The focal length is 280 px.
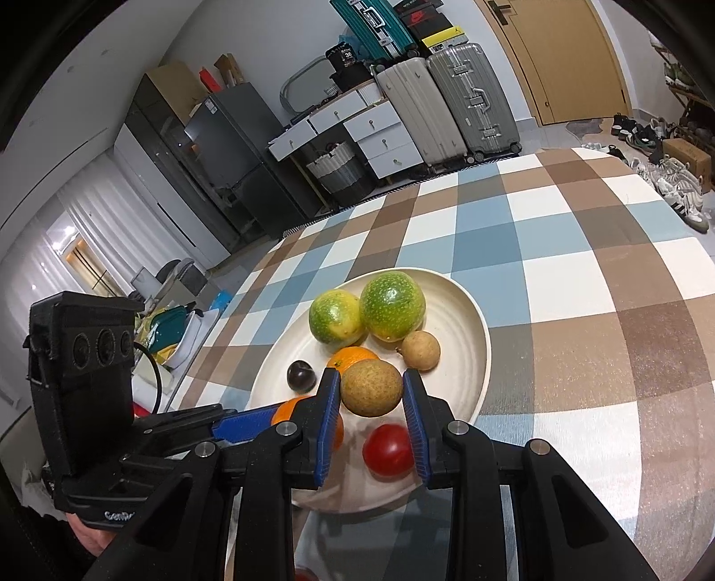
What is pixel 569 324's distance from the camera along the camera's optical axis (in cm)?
14.3

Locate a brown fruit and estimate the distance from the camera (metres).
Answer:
(372, 388), 0.113 metres

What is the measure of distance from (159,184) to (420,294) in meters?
3.781

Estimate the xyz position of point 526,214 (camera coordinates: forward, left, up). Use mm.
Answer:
(244, -176, 84)

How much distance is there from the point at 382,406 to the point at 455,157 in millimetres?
1992

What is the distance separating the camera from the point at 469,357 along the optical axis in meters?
0.165

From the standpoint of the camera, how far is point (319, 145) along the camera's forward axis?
2067 mm

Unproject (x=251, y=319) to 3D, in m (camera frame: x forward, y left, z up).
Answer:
(0.411, 0.169, -0.044)

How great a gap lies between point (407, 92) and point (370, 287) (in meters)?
1.818

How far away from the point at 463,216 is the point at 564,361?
0.217m

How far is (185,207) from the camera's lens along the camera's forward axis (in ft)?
9.280

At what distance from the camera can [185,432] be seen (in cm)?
16.8

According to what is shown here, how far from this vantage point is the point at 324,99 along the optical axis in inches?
67.90

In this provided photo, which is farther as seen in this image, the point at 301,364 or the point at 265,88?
the point at 265,88

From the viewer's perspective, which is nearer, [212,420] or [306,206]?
[212,420]

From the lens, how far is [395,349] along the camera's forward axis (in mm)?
195

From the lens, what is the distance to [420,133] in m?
1.649

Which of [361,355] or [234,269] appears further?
[234,269]
